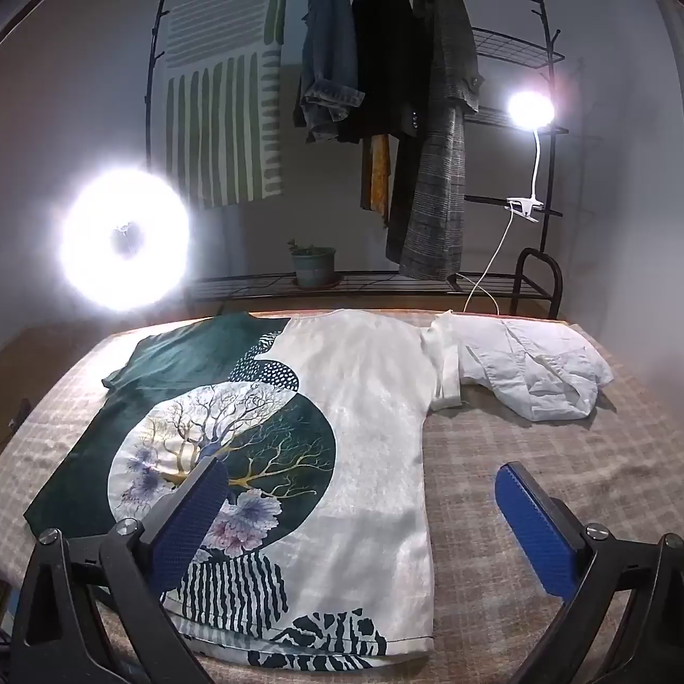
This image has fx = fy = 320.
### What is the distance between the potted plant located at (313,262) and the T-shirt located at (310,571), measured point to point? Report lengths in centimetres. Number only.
97.1

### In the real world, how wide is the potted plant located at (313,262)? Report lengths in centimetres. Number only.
13.7

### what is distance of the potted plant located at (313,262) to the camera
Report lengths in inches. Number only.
40.8

